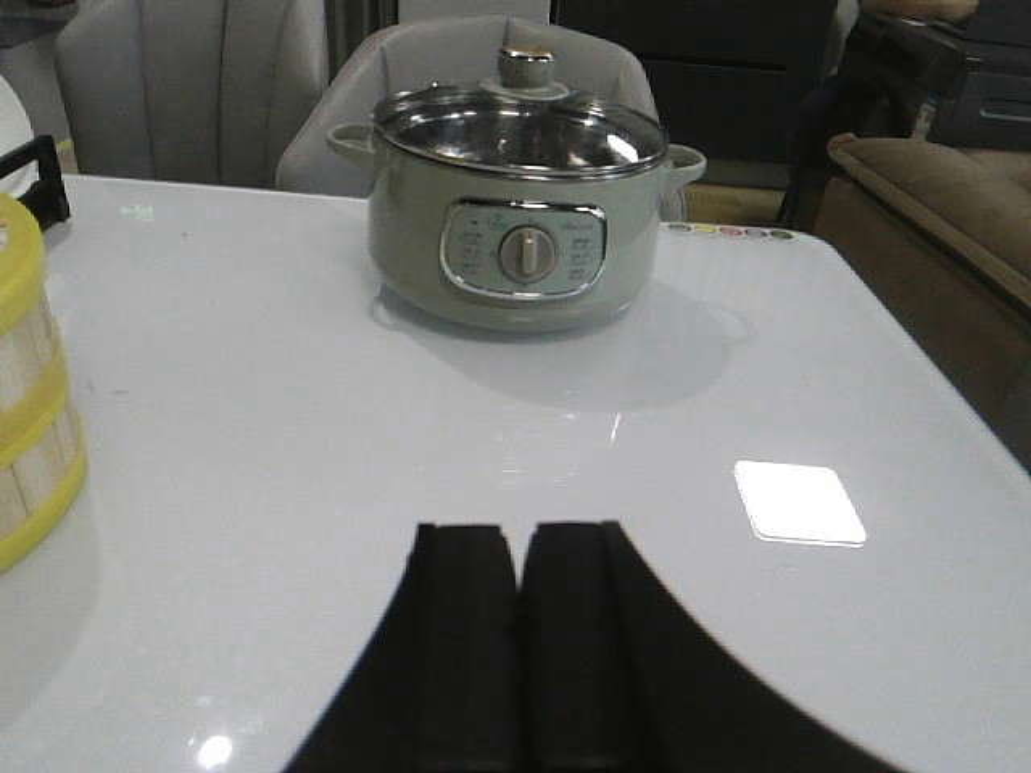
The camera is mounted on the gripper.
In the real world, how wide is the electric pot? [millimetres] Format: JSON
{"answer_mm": 254}

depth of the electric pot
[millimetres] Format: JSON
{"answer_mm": 551}

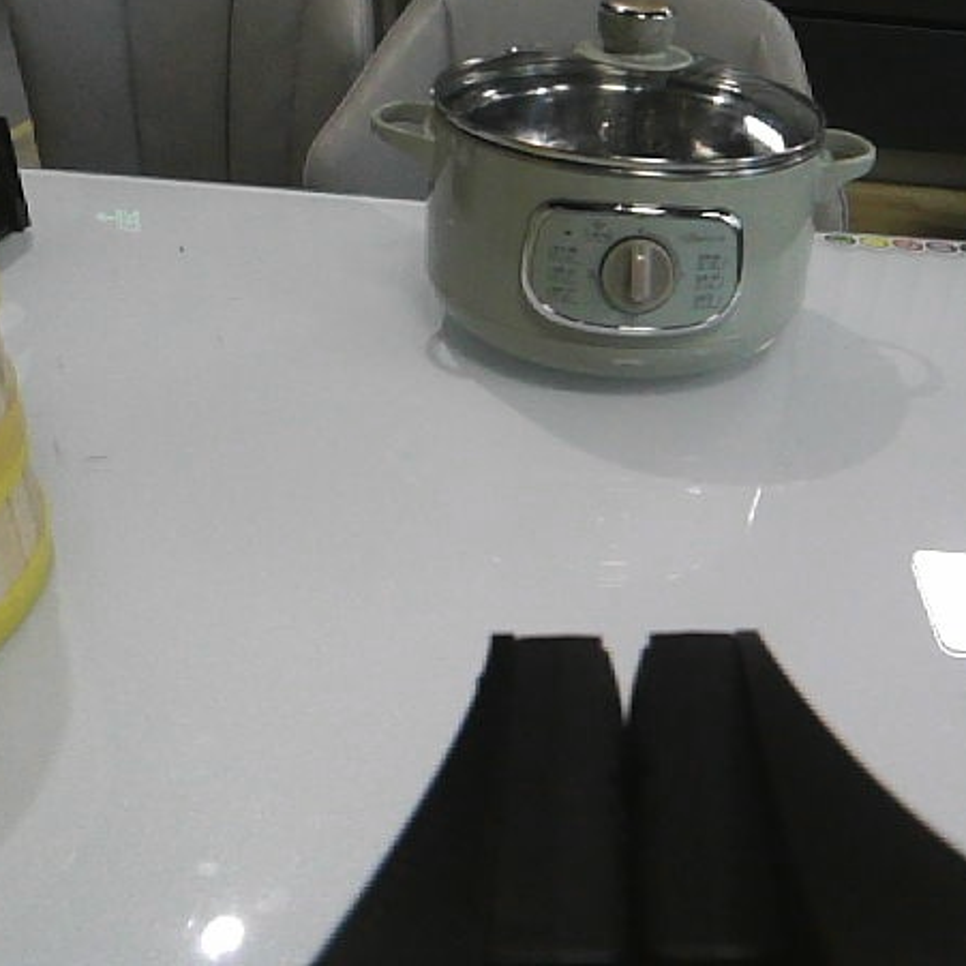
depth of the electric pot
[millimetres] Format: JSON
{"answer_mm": 551}

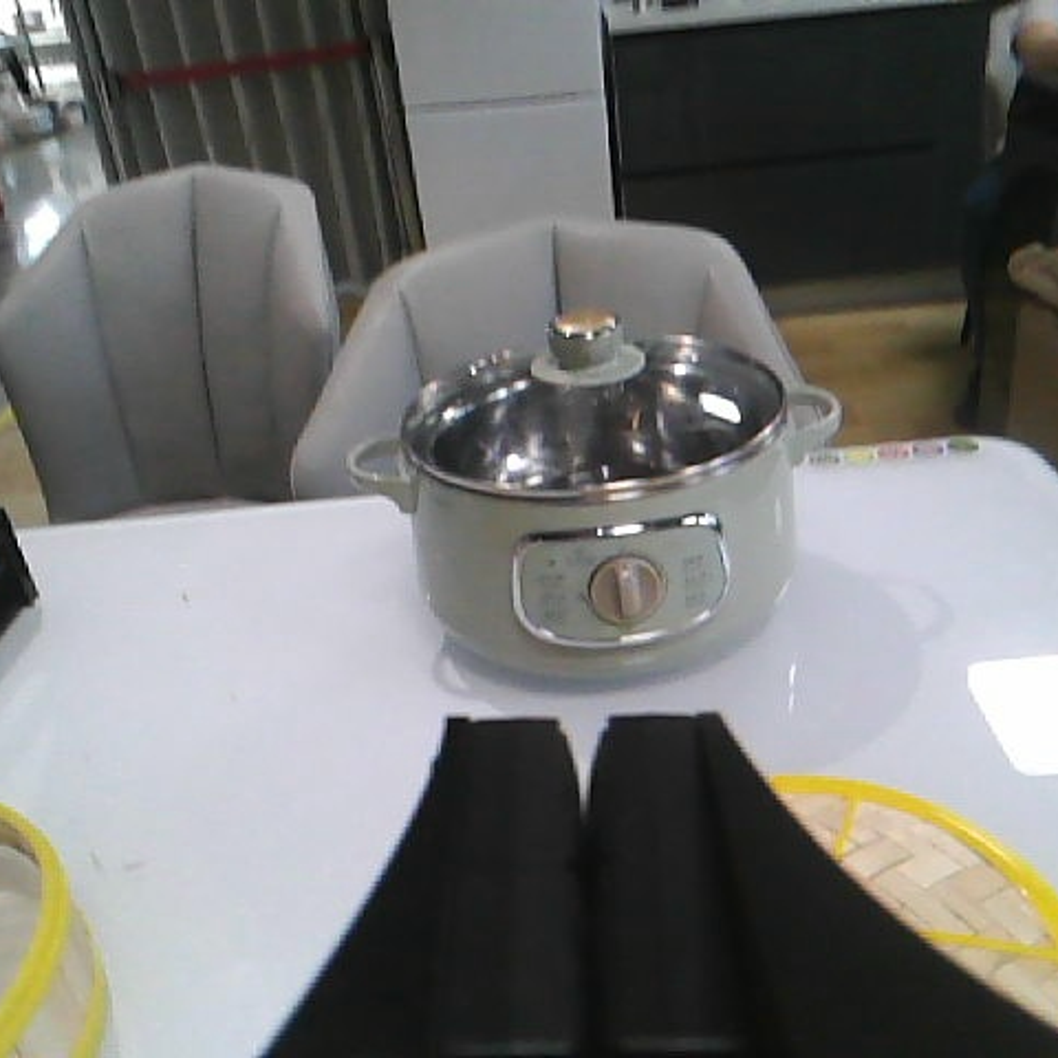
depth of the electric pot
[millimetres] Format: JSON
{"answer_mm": 577}

